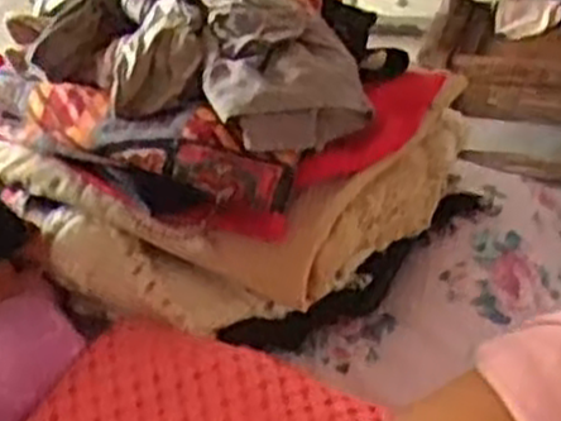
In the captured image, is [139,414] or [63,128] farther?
[63,128]

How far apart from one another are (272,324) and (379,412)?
10.8 cm

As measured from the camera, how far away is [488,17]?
150.3 cm

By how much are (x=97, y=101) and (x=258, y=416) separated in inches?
8.29

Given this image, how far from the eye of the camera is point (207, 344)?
556 mm

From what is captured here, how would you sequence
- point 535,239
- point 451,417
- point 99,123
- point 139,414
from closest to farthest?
point 451,417, point 139,414, point 99,123, point 535,239

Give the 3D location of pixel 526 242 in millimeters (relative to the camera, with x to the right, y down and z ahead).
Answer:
(166, 21, 657)

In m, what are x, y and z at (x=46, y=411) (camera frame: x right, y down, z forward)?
(-0.123, 0.106, 0.531)

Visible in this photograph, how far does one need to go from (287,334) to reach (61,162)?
0.558 feet

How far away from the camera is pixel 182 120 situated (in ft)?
1.77

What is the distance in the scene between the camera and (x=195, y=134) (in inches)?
20.98

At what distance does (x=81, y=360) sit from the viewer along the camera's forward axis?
1.817 feet

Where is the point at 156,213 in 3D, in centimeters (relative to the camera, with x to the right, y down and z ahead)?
(-6.8, 0.2, 55.7)

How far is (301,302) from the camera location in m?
0.55

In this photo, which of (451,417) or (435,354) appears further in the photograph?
(435,354)

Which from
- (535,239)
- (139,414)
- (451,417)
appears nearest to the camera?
(451,417)

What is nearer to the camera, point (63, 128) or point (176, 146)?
point (176, 146)

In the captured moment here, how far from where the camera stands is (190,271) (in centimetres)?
57.9

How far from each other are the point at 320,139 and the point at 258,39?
0.07m

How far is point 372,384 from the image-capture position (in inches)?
21.53

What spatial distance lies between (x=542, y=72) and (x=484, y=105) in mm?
97

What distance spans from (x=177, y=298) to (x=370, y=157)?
5.48 inches

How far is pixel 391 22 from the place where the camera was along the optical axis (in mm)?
1816
